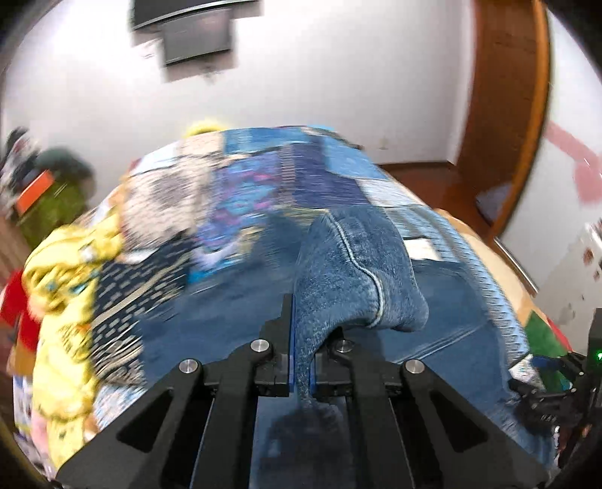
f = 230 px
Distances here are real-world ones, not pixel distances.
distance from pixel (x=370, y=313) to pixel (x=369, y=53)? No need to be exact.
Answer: 165 centimetres.
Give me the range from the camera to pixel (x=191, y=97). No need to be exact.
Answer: 100 centimetres.
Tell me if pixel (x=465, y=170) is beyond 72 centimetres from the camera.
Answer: Yes.
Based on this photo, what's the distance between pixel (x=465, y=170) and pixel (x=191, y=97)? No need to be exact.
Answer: 225 centimetres.
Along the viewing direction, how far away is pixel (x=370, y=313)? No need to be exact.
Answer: 8 centimetres.
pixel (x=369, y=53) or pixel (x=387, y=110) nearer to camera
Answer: Pixel (x=369, y=53).
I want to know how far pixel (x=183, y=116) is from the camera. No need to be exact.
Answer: 106 centimetres.
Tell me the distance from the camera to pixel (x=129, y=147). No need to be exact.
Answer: 103 centimetres.
